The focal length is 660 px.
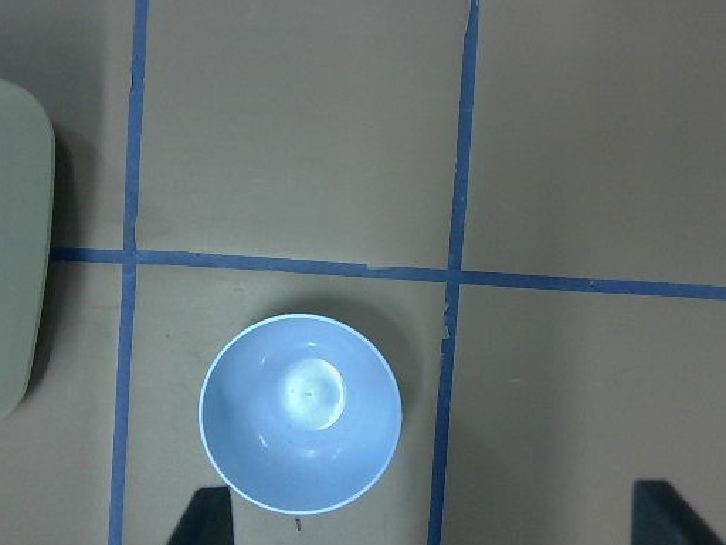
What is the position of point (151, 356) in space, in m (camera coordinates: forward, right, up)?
(0.498, -0.159, -0.063)

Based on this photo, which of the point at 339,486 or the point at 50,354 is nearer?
the point at 339,486

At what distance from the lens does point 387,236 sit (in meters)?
0.482

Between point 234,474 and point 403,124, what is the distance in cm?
27.7

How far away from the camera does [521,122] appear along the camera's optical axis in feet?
1.544

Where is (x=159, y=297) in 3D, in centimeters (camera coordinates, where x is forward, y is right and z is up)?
(49.3, -15.2, -1.8)

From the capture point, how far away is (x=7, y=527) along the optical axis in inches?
20.12

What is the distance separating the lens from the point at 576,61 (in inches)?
18.34

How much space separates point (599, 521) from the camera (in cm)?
49.0

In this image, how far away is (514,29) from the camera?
0.466m

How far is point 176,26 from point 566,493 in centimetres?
44.8

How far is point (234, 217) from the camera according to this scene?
1.596 ft

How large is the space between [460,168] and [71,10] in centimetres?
30.6

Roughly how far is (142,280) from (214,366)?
96 millimetres

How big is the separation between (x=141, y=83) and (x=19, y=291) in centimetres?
17.0

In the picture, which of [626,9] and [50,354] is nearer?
[626,9]

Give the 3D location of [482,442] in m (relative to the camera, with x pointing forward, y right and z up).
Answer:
(0.491, 0.090, -0.127)

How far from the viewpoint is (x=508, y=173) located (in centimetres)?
47.4

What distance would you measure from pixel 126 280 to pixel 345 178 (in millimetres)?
180

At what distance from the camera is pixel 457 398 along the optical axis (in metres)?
0.490

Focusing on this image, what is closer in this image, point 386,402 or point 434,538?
point 386,402
